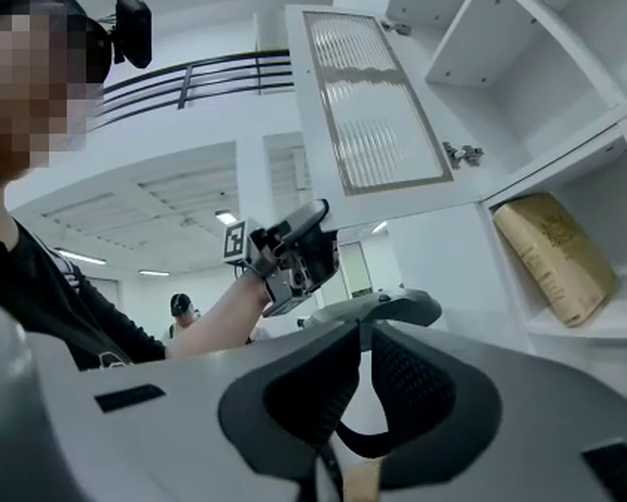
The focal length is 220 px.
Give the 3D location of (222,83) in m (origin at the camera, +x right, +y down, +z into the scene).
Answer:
(-1.077, -1.719, 1.993)

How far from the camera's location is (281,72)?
6.635 feet

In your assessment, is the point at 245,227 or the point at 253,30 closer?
the point at 245,227

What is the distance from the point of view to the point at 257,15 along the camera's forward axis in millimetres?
2322

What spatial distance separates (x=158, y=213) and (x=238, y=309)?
137.65 inches

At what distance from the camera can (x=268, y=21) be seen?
7.962ft

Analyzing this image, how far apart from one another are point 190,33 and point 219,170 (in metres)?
2.40

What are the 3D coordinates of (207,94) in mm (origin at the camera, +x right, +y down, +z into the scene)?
(-1171, -1523, 1920)

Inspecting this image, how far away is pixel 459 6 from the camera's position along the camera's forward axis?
344 millimetres

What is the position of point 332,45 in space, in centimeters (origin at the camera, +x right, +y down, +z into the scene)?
(2.1, -49.7, 40.9)

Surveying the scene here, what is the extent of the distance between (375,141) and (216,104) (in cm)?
198.9

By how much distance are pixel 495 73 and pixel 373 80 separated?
346mm

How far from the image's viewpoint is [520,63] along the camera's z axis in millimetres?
271

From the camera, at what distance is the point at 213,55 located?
2.27 meters

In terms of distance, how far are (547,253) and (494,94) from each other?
0.48 m

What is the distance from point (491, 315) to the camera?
0.68 meters

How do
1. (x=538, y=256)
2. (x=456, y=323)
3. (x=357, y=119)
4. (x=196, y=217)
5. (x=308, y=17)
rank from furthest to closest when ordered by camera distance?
(x=196, y=217) > (x=456, y=323) > (x=308, y=17) > (x=357, y=119) > (x=538, y=256)

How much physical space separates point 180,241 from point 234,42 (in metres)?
3.47

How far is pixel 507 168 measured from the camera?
357mm

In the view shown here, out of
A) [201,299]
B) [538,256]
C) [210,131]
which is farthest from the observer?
[201,299]

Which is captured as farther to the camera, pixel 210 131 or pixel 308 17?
pixel 210 131

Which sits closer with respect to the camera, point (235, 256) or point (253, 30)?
point (235, 256)

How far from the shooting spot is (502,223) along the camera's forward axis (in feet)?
0.99
